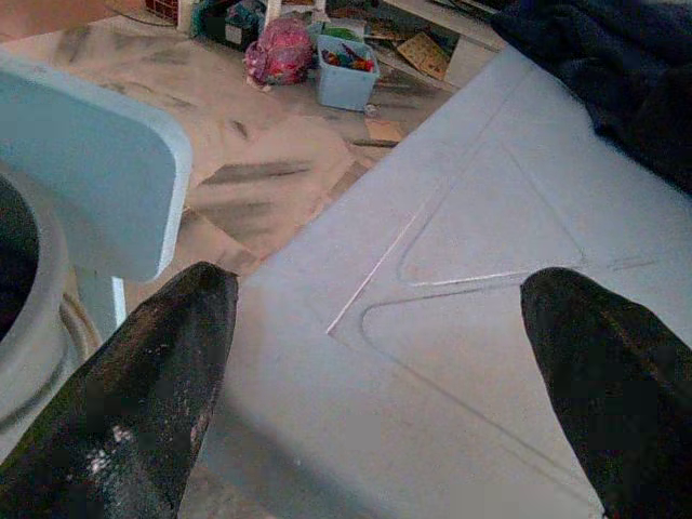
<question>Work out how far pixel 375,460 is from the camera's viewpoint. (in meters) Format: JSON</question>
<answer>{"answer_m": 0.100}</answer>
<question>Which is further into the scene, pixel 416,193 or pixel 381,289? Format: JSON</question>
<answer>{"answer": "pixel 416,193"}</answer>
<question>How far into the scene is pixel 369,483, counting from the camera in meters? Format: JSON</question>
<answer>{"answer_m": 0.100}</answer>
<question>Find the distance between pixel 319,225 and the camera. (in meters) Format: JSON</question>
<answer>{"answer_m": 0.148}</answer>
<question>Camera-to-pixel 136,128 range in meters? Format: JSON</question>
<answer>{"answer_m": 0.358}</answer>
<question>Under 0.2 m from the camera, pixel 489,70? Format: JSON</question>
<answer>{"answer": false}</answer>
